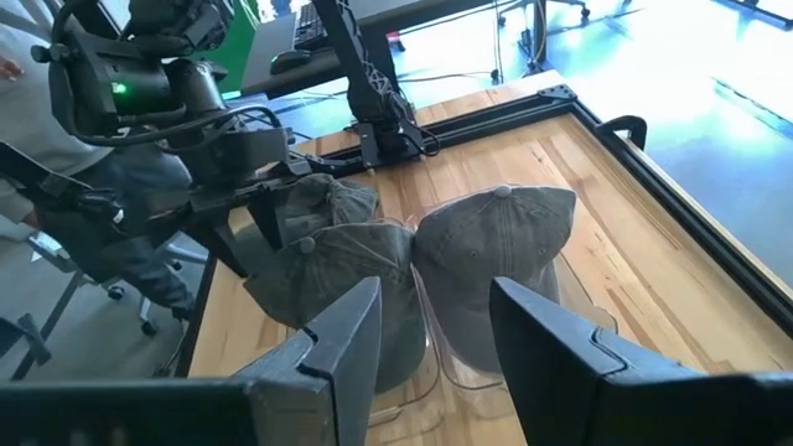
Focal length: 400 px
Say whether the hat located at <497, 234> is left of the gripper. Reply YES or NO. NO
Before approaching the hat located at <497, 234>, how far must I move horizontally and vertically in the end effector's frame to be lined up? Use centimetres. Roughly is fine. right 8; down 10
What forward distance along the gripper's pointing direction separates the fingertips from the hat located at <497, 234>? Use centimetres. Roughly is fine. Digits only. 28
